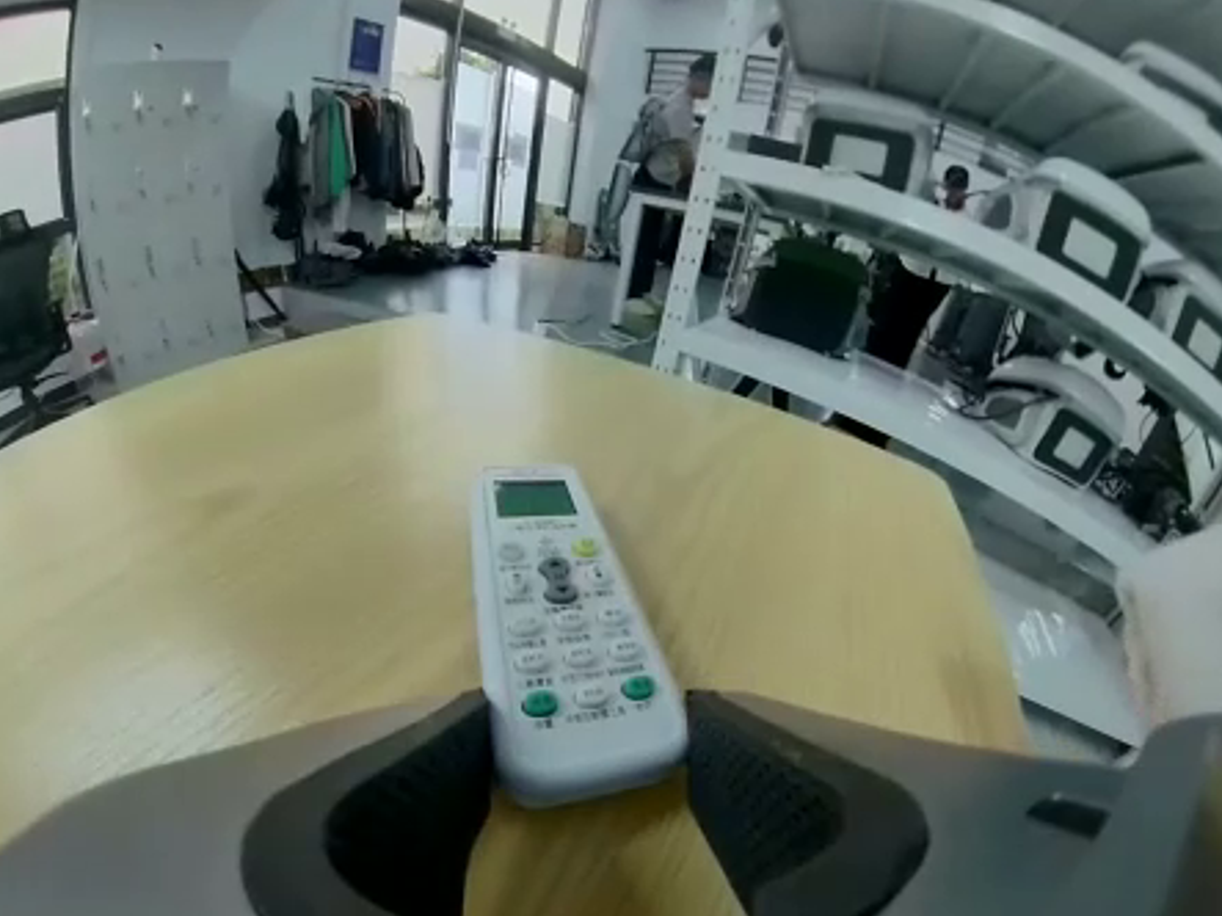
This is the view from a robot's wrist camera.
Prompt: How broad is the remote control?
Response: 43 mm

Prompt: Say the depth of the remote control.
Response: 107 mm

